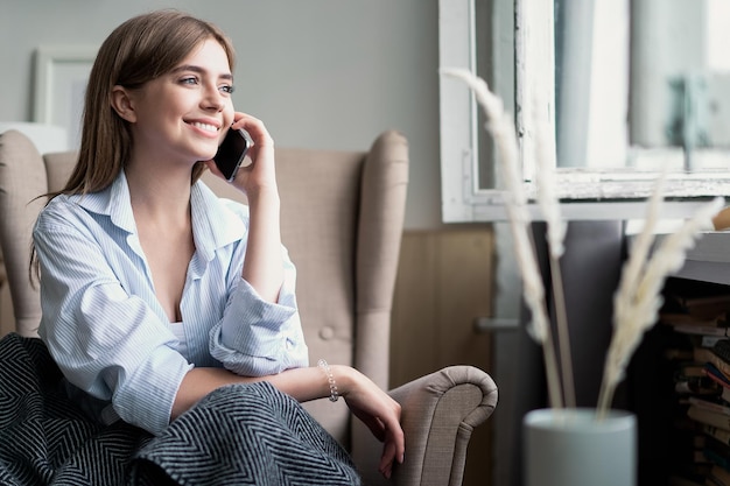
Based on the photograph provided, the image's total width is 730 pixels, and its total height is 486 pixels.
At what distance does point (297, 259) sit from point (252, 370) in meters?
0.63

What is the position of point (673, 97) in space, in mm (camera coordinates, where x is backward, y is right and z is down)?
(-3775, 1246, -589)

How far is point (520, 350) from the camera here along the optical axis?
237 centimetres

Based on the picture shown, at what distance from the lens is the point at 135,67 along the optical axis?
1.57 m

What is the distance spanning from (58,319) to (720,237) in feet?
3.66

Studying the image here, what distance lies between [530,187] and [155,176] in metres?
1.08

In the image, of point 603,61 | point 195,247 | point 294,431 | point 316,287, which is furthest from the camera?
point 603,61

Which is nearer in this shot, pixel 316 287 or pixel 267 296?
pixel 267 296

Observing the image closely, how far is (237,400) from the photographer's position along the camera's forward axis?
1.22 metres

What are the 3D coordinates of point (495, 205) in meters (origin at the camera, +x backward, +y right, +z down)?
(-2.44, 0.34, -0.10)

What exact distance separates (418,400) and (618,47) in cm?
150

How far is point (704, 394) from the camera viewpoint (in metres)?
2.00

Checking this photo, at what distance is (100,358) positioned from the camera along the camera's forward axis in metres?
1.39

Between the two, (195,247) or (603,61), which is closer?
(195,247)

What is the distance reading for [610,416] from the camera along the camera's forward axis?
2.65ft

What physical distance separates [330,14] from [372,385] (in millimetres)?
1450

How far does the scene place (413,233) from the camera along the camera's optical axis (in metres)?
2.56

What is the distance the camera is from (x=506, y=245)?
2.54m

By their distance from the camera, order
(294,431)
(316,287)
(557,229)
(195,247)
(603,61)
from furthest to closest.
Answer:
1. (603,61)
2. (316,287)
3. (195,247)
4. (294,431)
5. (557,229)

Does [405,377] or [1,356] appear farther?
[405,377]

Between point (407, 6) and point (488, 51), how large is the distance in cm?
31

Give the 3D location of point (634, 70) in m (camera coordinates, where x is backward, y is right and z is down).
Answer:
(-2.93, 0.85, -0.54)

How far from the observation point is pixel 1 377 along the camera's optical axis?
146 centimetres
